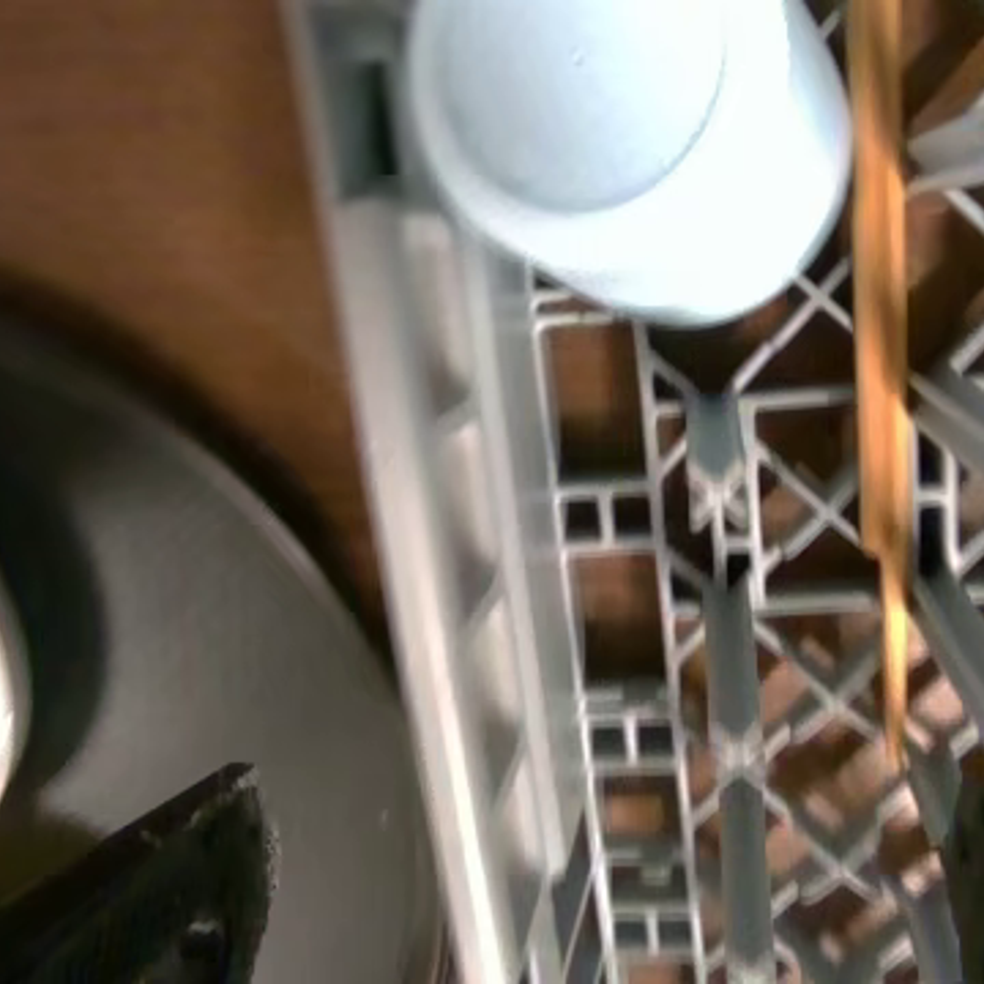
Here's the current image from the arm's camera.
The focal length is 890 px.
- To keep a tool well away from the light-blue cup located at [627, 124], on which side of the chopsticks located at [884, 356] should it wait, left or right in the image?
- Right
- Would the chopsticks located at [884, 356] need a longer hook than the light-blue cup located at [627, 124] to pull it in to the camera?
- Yes
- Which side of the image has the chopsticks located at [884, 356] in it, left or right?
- Right
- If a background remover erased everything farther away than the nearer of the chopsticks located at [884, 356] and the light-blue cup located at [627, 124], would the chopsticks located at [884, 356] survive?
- No
